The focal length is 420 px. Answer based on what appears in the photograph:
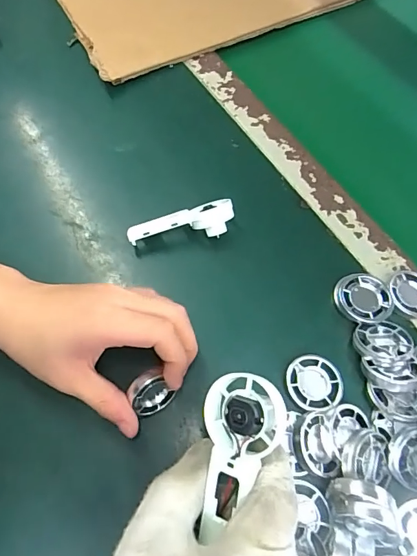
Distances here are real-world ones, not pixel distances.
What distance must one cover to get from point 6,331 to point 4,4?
502mm

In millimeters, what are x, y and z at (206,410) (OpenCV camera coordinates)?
(-2, 67, 223)

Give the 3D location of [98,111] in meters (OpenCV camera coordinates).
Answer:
(-0.121, -0.183, 0.433)

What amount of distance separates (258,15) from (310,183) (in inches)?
9.78

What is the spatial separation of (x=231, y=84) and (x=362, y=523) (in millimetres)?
416

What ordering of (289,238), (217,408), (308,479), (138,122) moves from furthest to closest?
(138,122)
(289,238)
(308,479)
(217,408)

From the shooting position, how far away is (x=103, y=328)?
26.9cm

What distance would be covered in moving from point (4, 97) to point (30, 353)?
1.091 ft

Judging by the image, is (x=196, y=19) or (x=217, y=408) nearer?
(x=217, y=408)

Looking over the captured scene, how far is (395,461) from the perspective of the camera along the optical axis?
298 millimetres

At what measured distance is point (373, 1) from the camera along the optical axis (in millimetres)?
542

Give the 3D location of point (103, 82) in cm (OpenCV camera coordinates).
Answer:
(-11.9, -22.2, 44.5)

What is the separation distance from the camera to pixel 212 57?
0.476m

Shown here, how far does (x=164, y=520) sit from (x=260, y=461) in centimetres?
5.1

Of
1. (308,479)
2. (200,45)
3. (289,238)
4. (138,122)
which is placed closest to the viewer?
(308,479)

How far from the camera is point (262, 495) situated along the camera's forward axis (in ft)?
0.648

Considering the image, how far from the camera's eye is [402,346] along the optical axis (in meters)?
0.323

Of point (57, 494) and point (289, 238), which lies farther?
point (289, 238)

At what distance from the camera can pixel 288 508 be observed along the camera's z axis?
196 millimetres

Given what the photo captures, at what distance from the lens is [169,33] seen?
1.509 feet

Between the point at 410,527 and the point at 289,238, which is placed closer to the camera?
the point at 410,527

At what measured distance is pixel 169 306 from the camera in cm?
29.4

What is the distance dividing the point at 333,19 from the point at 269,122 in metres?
0.216
